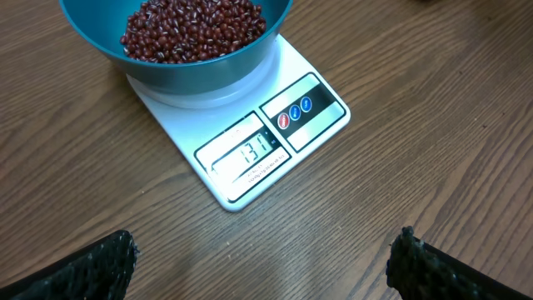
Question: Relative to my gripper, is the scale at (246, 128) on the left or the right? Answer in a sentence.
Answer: The scale at (246, 128) is positioned to the gripper's left.

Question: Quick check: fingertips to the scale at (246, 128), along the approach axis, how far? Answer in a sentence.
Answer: The fingertips would draw level with the scale at (246, 128) after a forward move of 156 mm.

